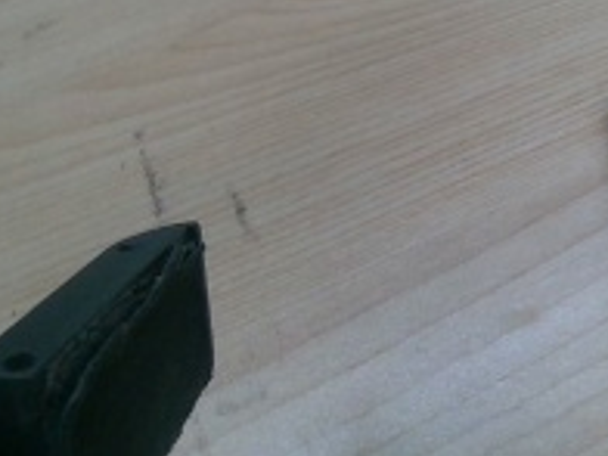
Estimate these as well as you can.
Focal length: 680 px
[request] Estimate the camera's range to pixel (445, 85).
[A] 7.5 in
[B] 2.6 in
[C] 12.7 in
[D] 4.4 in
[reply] [A] 7.5 in
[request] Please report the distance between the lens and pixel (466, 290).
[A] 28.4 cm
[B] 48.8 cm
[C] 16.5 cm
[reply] [C] 16.5 cm
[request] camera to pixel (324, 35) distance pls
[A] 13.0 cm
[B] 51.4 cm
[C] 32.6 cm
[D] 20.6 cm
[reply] [D] 20.6 cm
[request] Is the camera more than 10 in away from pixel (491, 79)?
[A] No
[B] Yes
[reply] [A] No
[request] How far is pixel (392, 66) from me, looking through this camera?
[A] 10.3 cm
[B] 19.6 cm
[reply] [B] 19.6 cm
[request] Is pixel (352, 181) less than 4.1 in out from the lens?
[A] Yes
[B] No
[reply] [B] No
